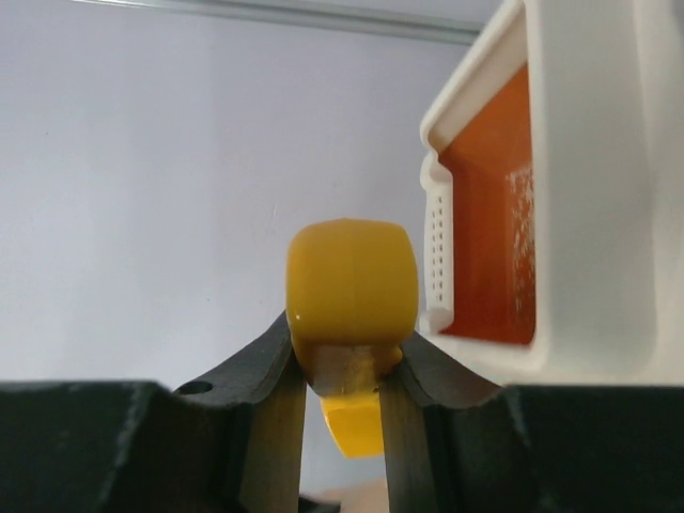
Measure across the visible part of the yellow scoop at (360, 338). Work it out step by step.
Actual size ≈ 2.2 cm
Opposite edges: (292, 338), (405, 338)
Size in pixels = 405 - 292 = 113 px
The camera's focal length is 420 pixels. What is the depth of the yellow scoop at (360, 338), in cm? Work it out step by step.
Distance from the camera = focal length × actual size / size in pixels = 420 × 2.2 / 113 = 8.2 cm
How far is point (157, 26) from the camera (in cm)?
65.1
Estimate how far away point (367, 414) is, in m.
0.158
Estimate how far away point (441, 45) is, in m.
0.706
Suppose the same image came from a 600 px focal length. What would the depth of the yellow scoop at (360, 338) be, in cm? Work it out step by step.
Distance from the camera = focal length × actual size / size in pixels = 600 × 2.2 / 113 = 11.7 cm
